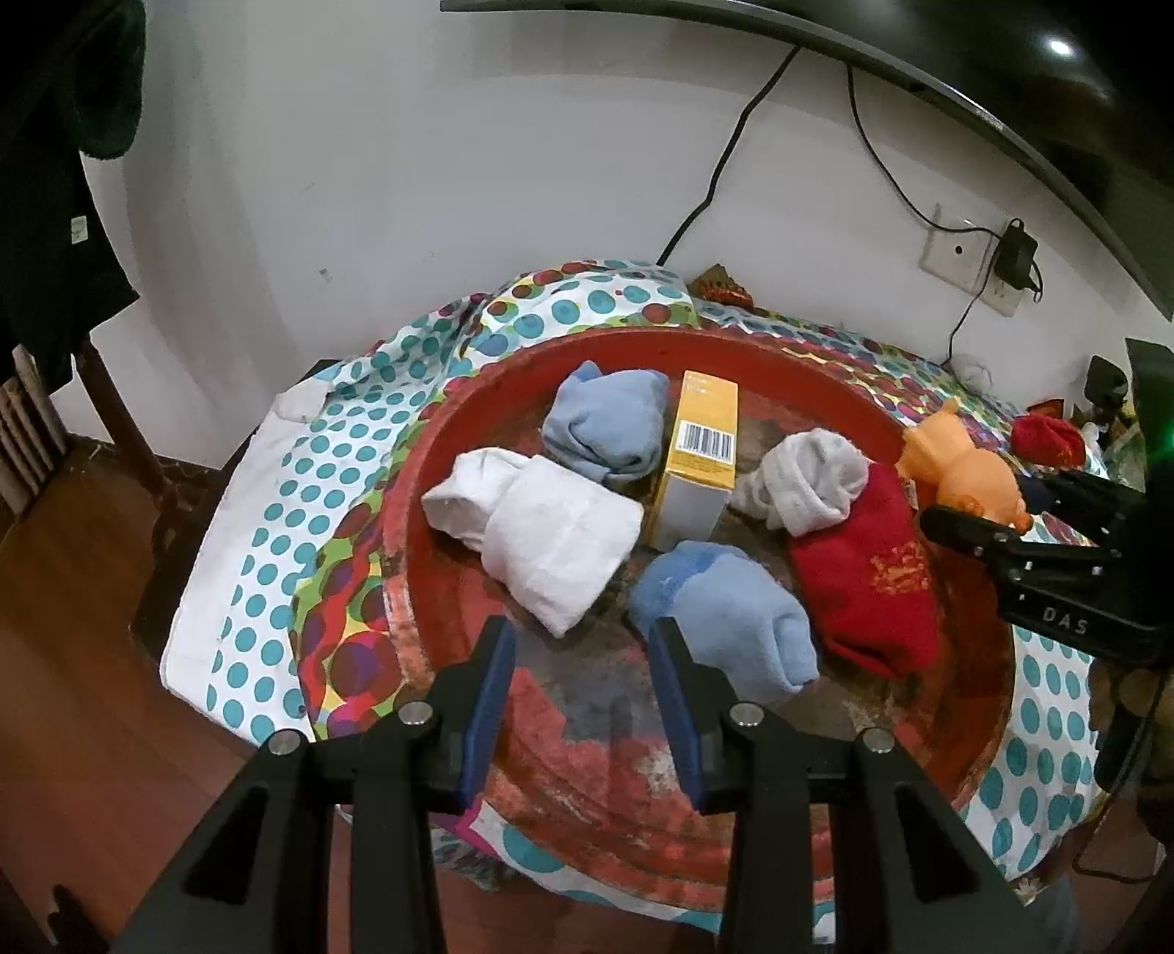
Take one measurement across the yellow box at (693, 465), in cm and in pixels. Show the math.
Physical span ≈ 3.1 cm
Edge pixels: (664, 458), (735, 476)
Apparent span = sqrt((735 - 664)^2 + (476 - 458)^2) = 73 px
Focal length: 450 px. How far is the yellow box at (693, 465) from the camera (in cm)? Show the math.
Depth = focal length * physical span / apparent span = 450 * 3.1 / 73 = 19.1 cm
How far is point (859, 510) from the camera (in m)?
0.18
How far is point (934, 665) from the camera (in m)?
0.17
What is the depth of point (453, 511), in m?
0.18
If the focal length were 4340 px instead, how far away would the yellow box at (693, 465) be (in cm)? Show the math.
Depth = focal length * physical span / apparent span = 4340 * 3.1 / 73 = 184.3 cm
